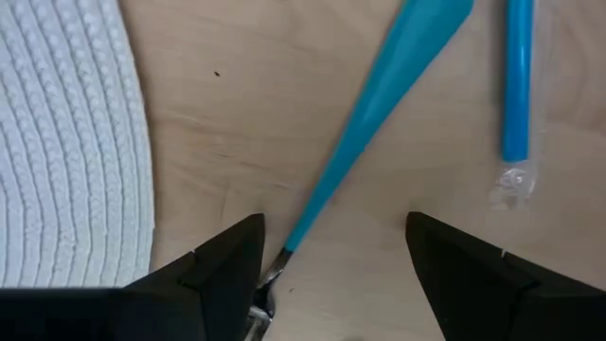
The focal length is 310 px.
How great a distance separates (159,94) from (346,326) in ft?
0.372

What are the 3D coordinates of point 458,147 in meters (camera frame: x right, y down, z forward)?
(0.051, -0.008, 0.100)

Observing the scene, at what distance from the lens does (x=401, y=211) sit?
109 millimetres

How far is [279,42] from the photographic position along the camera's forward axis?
92 mm

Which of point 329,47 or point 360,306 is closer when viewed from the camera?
point 329,47

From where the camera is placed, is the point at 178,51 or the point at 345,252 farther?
the point at 345,252

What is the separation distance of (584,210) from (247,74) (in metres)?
0.125

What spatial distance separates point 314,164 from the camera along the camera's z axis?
104 millimetres

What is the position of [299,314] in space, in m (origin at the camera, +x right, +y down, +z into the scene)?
(-0.002, 0.058, 0.125)

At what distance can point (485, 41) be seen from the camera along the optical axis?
0.294ft

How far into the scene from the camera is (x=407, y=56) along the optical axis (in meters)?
0.090

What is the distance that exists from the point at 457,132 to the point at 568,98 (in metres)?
0.034

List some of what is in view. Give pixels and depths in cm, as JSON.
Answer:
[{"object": "woven placemat", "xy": [65, 151], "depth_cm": 10.2}]

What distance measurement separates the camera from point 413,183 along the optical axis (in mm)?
105

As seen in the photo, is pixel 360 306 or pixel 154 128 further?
pixel 360 306

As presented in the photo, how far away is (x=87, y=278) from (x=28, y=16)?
3.62 inches

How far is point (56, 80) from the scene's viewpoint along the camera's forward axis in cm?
9.5

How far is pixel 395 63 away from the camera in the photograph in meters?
0.091
